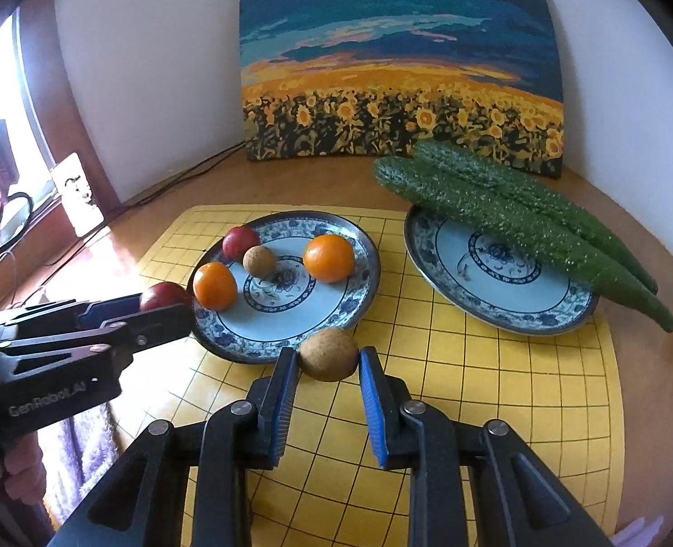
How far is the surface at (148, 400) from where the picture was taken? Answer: The camera sees the surface at (148, 400) at a depth of 15 cm.
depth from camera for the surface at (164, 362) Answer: The picture puts the surface at (164, 362) at a depth of 17 cm.
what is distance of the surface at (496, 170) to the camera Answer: In camera coordinates, the surface at (496, 170) has a depth of 20 cm.
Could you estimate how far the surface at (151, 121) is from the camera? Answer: Relative to the camera, the surface at (151, 121) sits at a depth of 37 cm.
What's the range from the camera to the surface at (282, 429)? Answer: Measured from the camera, the surface at (282, 429) is 8 cm away.
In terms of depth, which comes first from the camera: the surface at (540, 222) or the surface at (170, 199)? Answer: Measured from the camera, the closer of the surface at (540, 222) and the surface at (170, 199) is the surface at (540, 222).
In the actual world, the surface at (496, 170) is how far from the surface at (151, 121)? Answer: The 3D distance between the surface at (496, 170) and the surface at (151, 121) comes to 54 cm.
